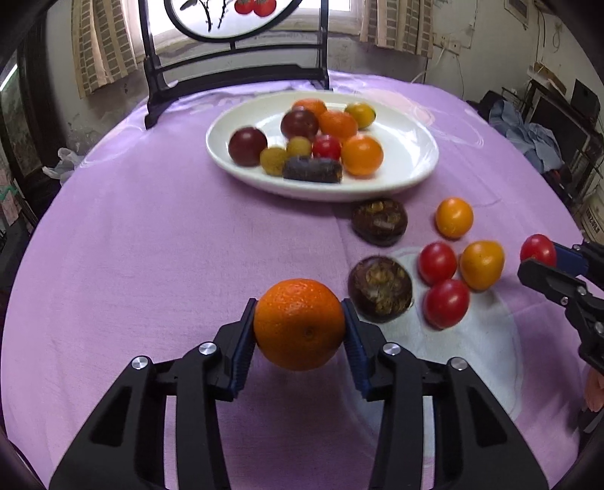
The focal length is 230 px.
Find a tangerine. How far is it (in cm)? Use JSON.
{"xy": [298, 317], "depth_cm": 9.1}
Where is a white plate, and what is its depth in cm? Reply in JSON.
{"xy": [410, 147], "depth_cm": 23.6}
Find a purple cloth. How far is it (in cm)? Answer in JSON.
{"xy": [151, 250], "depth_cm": 16.1}
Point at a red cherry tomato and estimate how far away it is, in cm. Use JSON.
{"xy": [447, 300], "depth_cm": 11.4}
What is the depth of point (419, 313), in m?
0.135
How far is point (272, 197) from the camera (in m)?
0.194
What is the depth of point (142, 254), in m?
0.158
